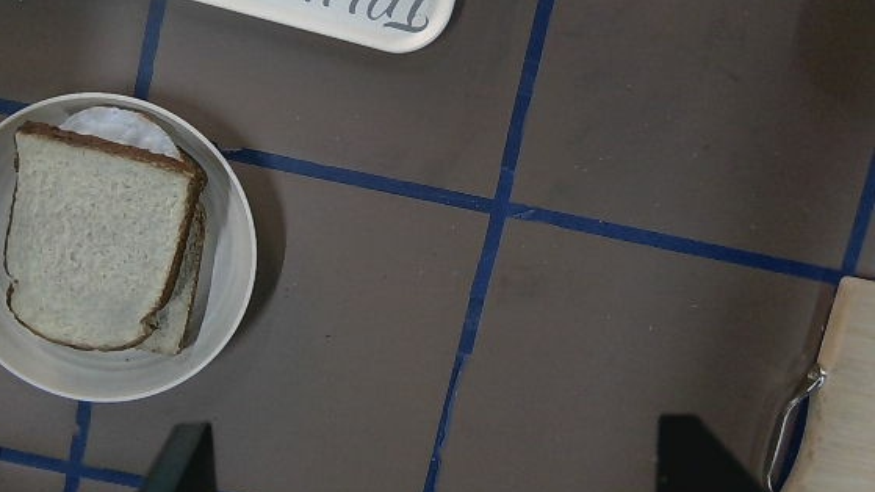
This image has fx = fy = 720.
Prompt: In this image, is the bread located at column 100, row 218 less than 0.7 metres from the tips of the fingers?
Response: Yes.

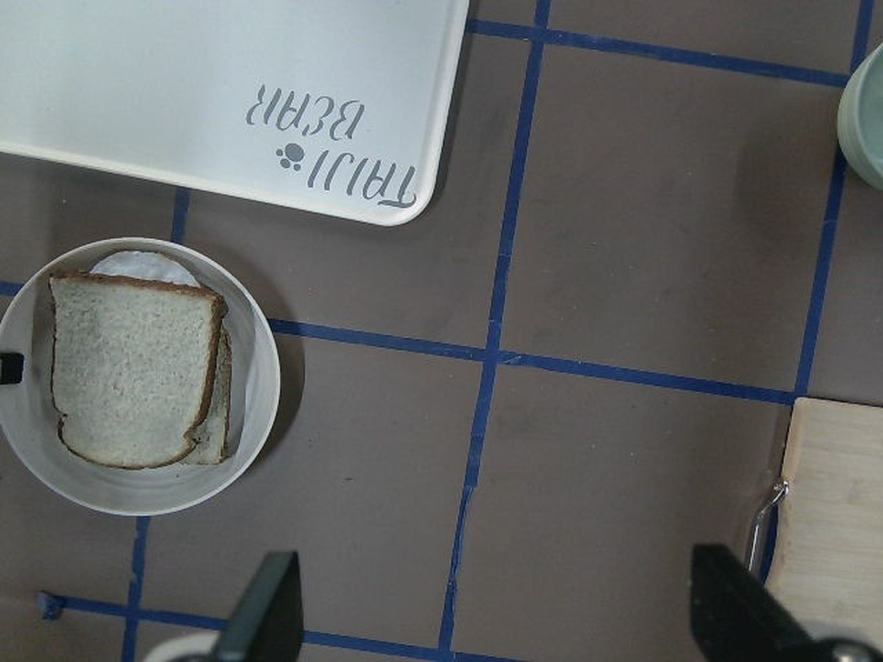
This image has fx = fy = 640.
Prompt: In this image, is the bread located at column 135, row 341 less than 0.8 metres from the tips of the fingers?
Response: Yes.

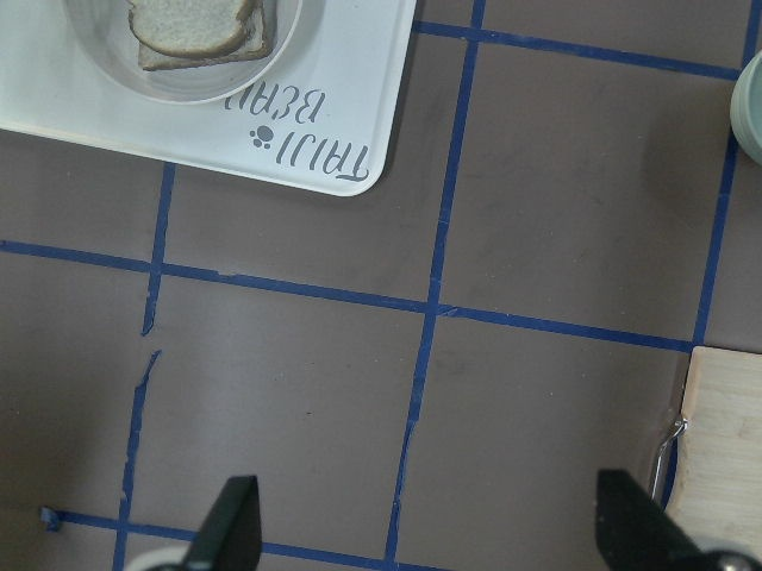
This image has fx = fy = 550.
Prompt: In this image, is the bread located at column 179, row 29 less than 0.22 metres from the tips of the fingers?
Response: No.

